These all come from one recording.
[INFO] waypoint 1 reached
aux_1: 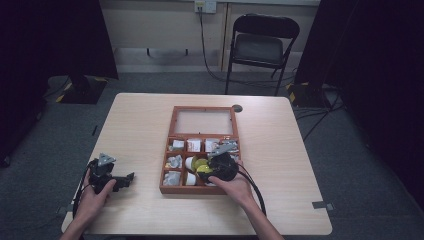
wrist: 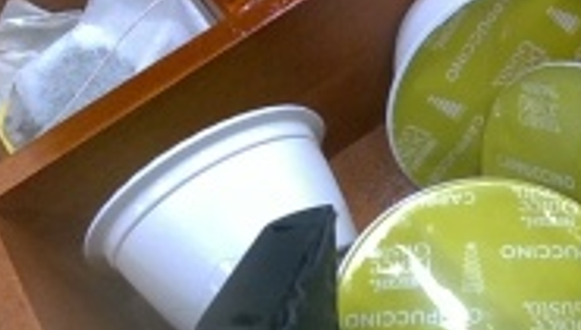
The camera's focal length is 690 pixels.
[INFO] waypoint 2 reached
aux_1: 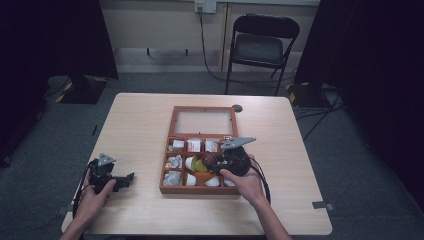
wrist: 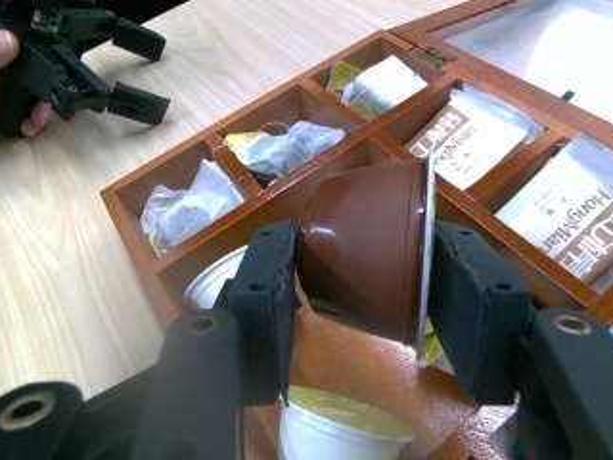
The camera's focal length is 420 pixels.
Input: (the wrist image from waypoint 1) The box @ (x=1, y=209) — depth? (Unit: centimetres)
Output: 13.4 centimetres
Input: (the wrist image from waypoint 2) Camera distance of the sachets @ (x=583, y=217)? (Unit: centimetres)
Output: 16.7 centimetres
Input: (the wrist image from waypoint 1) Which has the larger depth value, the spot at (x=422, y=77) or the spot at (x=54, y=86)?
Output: the spot at (x=54, y=86)
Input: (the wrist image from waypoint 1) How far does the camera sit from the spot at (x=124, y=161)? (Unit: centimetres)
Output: 14.0 centimetres
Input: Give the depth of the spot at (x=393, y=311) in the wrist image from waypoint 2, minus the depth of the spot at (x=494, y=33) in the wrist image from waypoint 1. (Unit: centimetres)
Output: -3.7 centimetres
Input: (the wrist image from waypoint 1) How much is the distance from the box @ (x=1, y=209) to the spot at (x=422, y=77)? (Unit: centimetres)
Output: 7.9 centimetres
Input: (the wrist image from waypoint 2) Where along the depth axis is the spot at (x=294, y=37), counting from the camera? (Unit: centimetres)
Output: 37.1 centimetres
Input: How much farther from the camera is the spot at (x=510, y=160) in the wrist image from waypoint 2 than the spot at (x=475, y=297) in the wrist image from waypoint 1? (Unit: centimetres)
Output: 8.9 centimetres
